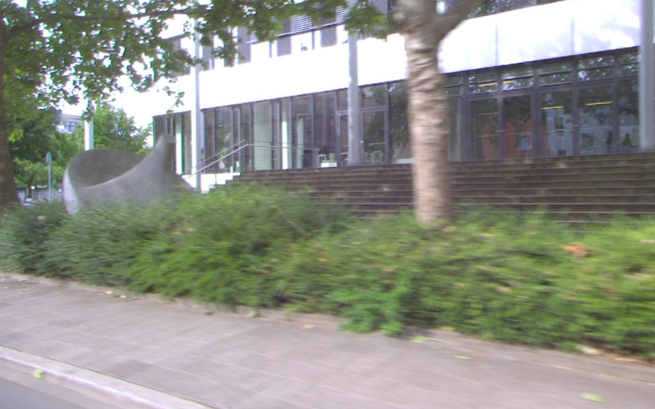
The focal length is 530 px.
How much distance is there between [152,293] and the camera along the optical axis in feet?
24.2

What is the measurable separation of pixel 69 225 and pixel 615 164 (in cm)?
1066

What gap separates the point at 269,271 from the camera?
20.3ft

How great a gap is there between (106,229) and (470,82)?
45.1 feet

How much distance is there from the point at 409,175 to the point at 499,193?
3.15 meters

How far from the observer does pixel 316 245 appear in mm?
6331

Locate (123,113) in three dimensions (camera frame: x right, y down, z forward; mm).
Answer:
(-18337, -8035, 50815)

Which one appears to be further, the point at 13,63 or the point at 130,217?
the point at 13,63

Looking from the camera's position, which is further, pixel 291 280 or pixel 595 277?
pixel 291 280

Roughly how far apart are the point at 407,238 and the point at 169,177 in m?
6.24

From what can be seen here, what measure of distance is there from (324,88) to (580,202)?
13.6 m

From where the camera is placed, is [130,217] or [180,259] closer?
[180,259]

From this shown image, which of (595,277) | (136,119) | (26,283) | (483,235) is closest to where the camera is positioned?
(595,277)

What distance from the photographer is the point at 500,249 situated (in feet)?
16.2

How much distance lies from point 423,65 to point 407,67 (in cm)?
17

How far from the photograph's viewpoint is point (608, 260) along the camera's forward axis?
4.47 metres

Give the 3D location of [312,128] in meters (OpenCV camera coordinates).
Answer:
(-0.70, -3.80, 27.93)

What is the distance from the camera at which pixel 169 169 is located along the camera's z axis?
33.7 feet

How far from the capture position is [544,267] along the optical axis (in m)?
4.62

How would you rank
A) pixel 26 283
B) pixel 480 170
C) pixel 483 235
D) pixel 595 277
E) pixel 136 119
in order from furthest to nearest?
pixel 136 119, pixel 480 170, pixel 26 283, pixel 483 235, pixel 595 277

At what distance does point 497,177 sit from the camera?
40.1 feet

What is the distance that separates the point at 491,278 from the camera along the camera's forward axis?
4.61 m

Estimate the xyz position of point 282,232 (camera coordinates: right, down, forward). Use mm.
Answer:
(-557, 341, 6862)
